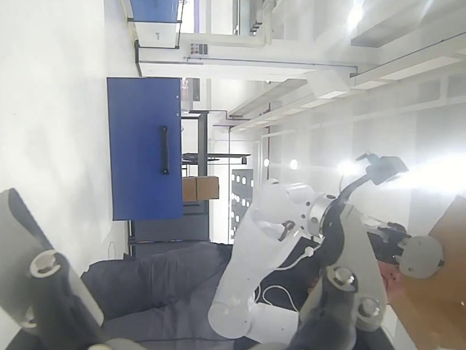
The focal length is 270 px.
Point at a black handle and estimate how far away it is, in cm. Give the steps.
Location: (162, 128)
Opposite edges: (163, 125), (165, 174)
Size in the image = √((165 - 163)² + (174 - 125)²) = 49 px
Actual size ≈ 13.5 cm
Distance from the camera = focal length × actual size / size in the image = 270 × 13.5 / 49 = 74.4 cm
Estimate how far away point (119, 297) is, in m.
0.940
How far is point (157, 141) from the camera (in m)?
0.749
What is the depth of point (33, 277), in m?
0.081
